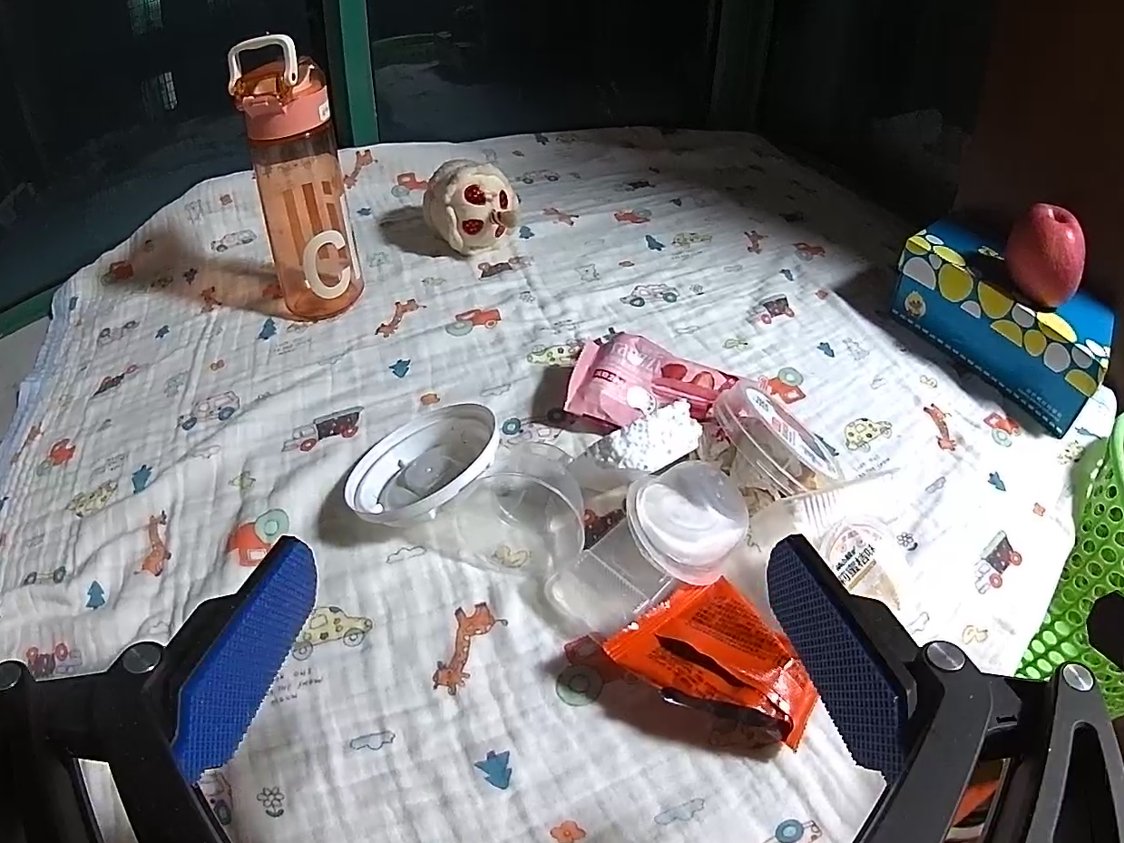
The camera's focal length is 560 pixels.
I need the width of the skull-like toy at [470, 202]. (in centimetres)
around 8.3 cm

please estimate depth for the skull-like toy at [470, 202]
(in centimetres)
around 47.6 cm

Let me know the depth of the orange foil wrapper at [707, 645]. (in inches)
around 8.6 in

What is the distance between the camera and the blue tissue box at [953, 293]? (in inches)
around 14.9 in

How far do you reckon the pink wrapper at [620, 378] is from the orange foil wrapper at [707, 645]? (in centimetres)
around 18.4 cm

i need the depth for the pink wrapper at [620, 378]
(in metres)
around 0.358 m

